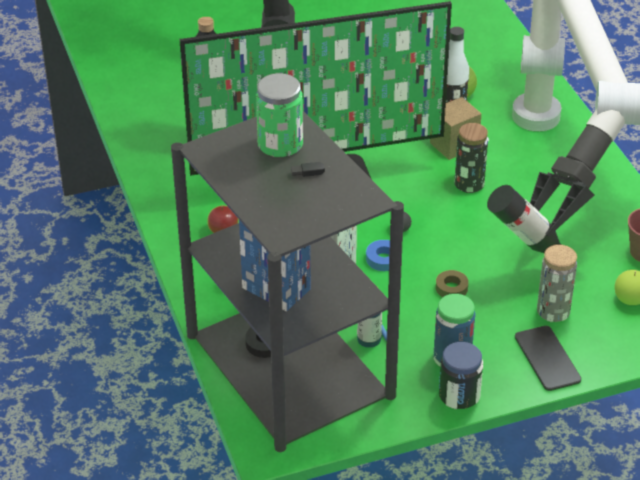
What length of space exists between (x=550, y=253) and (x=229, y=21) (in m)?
1.151

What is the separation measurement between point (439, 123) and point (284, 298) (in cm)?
71.5

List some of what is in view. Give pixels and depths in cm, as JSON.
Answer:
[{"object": "monitor", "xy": [337, 73], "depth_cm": 306.7}, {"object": "jar", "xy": [471, 158], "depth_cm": 317.4}]

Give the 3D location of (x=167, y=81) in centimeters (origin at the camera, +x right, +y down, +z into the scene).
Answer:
(-33.6, -35.0, 352.8)

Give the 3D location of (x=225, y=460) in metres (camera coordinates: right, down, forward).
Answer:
(-0.218, 0.508, 3.684)

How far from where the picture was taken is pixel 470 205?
321.4 cm

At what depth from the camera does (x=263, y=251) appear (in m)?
2.615

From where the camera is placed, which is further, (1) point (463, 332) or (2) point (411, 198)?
(2) point (411, 198)

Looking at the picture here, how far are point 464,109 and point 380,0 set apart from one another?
0.568m

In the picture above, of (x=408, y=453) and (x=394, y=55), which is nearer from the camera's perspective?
(x=394, y=55)

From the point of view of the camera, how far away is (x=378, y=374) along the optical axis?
9.421 feet

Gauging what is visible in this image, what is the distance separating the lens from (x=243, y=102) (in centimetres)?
306.0

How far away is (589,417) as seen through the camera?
3776 mm

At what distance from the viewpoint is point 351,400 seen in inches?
110.89

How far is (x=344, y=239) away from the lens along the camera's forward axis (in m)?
2.961

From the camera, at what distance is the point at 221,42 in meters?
2.957

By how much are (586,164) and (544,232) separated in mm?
152

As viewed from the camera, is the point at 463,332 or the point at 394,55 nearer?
the point at 463,332
